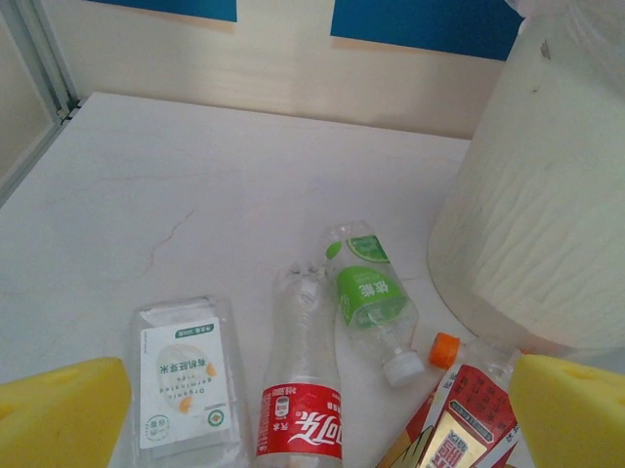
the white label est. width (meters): 0.06
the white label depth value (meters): 0.27
